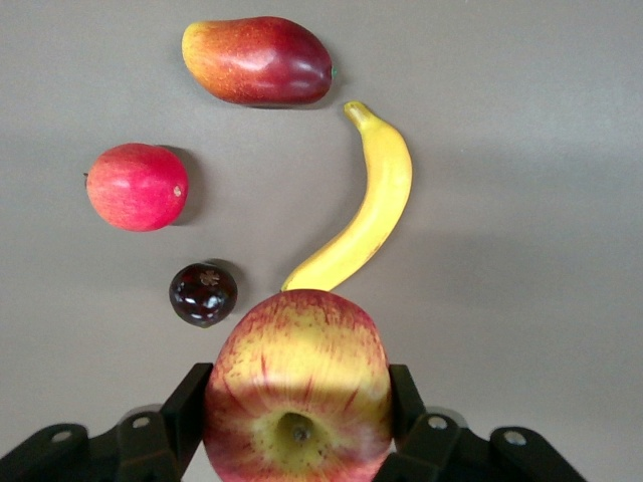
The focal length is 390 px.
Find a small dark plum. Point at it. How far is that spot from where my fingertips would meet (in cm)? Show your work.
Where the fingertips would meet: pixel (300, 392), depth ≈ 16.4 cm
Small dark plum: pixel (202, 288), depth ≈ 34.8 cm
Ahead = object depth − fingertip depth = 34.8 − 16.4 = 18.4 cm
Right of the fingertips ≈ -9.9 cm
Down from the fingertips ≈ -2.3 cm
Straight-line distance = √(ahead² + right² + down²) = √(18.4² + (-9.9)² + (-2.3)²) = 21.0 cm
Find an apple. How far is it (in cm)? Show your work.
Position in the image: (297, 402)
Edges: (207, 385), (390, 385)
Apparent span = 390 − 207 = 183 px
Actual span ≈ 6.3 cm
Distance = focal length × actual span ÷ apparent span = 390 × 6.3 ÷ 183 = 13.4 cm
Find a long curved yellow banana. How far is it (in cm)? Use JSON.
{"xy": [352, 248], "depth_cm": 34.3}
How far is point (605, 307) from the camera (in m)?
0.383
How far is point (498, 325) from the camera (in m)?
0.395
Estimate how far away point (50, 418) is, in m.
0.459
